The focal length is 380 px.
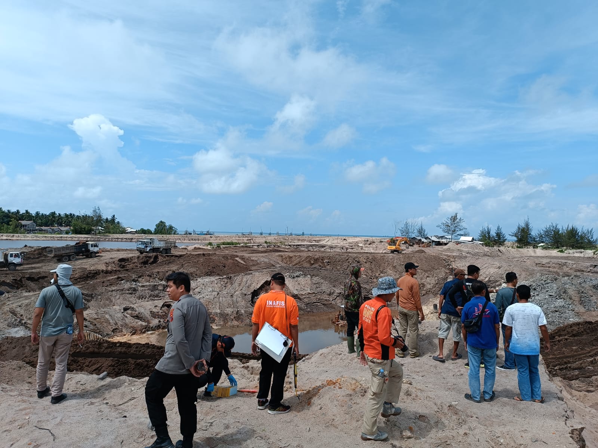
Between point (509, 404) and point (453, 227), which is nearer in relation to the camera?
point (509, 404)

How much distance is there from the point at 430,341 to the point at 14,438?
25.6 feet

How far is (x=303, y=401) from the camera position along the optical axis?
5418mm

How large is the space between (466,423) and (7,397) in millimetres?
6630

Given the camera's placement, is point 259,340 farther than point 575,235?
No

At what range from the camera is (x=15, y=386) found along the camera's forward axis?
6.41 m

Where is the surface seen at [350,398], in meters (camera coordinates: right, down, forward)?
(0.70, 2.39, 5.19)

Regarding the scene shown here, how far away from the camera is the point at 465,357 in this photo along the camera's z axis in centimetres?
799

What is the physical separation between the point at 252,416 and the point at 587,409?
5928mm

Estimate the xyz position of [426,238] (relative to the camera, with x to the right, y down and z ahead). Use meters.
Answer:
(18.29, 2.07, 54.31)

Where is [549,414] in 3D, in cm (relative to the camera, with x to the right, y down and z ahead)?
(362, 275, 546)

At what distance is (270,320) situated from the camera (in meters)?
5.11

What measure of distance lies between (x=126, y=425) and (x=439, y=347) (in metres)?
5.97

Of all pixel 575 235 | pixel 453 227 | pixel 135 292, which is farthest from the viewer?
pixel 453 227

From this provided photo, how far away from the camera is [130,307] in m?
15.9

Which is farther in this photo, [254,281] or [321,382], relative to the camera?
[254,281]

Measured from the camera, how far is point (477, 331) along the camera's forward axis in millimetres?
5754

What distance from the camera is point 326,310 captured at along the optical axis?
20.2 meters

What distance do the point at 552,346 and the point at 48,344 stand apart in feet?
41.9

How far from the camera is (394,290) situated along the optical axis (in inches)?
183

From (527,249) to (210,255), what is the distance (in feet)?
113

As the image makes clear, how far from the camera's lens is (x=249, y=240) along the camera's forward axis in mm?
68375

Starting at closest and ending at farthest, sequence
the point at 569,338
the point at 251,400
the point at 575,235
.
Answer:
1. the point at 251,400
2. the point at 569,338
3. the point at 575,235
